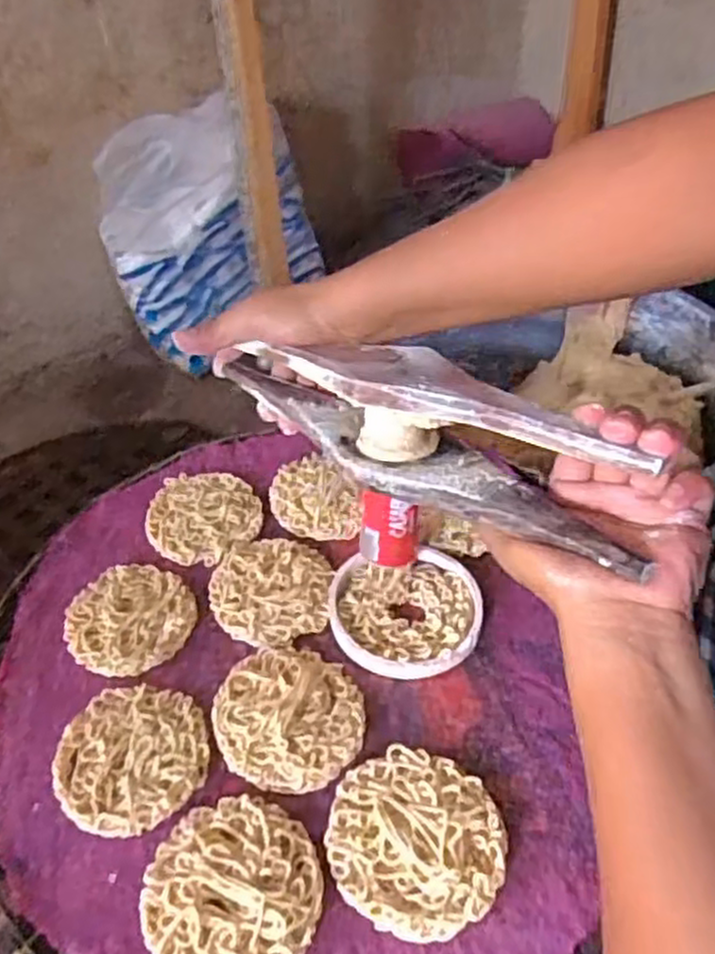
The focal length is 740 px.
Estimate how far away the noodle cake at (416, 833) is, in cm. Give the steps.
Opposite edges: (416, 748), (415, 943)
Real span: about 8.7 cm
Apparent span = sqrt((416 - 415)^2 + (943 - 748)^2) = 195 px
Distance from the camera = focal length * real span / apparent span = 740 * 8.7 / 195 = 33.0 cm
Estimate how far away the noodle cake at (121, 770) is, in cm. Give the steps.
Opposite edges: (52, 762), (209, 761)
Real span: about 7.9 cm
Apparent span = sqrt((209 - 52)^2 + (762 - 761)^2) = 157 px
Distance from the camera = focal length * real span / apparent span = 740 * 7.9 / 157 = 37.2 cm
